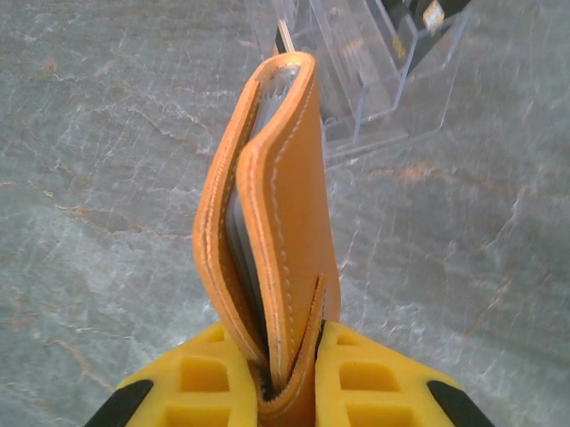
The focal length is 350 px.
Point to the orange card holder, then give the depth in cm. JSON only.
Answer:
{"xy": [276, 205], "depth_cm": 6.9}

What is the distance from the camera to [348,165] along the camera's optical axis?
9.43 inches

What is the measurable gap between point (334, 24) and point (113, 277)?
239 millimetres

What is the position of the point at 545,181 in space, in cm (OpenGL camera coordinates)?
(15.1, 1.7, -20.3)

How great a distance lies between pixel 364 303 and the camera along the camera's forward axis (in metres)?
0.21

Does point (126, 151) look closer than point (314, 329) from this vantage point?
No

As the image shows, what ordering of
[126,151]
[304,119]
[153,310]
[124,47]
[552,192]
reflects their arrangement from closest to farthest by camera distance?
[304,119] → [552,192] → [153,310] → [126,151] → [124,47]

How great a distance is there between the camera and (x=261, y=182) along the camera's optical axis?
64 mm

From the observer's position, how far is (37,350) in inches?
10.51

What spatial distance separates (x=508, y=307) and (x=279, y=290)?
17.8 cm

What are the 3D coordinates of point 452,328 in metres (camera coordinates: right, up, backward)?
(0.093, -0.067, -0.195)

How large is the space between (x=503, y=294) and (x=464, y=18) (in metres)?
0.14

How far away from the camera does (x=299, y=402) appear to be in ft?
0.24

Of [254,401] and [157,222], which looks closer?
[254,401]

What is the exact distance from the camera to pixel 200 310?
23.9 centimetres

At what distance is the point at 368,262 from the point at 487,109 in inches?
4.97

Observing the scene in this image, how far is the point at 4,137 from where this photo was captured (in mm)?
348

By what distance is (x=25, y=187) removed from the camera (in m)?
0.32
